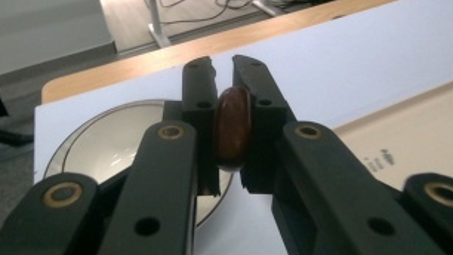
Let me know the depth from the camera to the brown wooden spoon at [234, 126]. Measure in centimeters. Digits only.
8.5
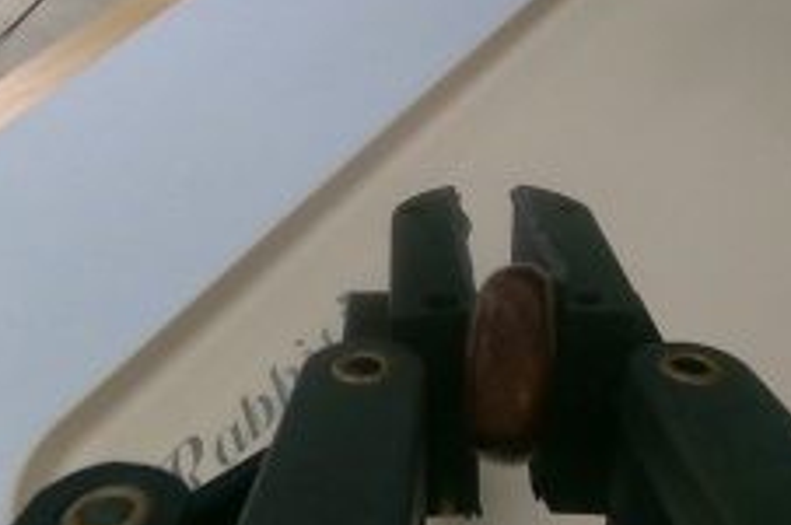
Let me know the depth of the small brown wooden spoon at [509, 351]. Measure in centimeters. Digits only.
8.5
